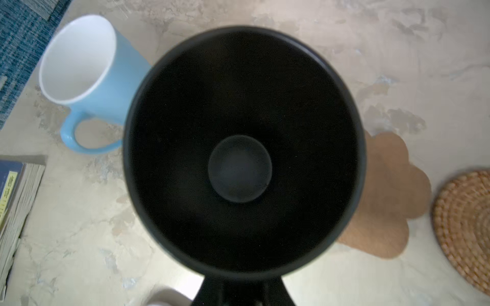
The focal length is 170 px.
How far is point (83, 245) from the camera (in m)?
0.235
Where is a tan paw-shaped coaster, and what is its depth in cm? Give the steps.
Position in the image: (395, 198)
Edges: (374, 255), (404, 142)
Apparent size = sqrt((404 - 374)^2 + (255 - 142)^2) = 117 px
Actual size: about 11.4 cm
Depth = focal length * actual size / apparent size = 170 * 11.4 / 117 = 16.6 cm
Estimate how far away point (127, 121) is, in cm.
6.2
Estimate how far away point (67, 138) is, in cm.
15.1
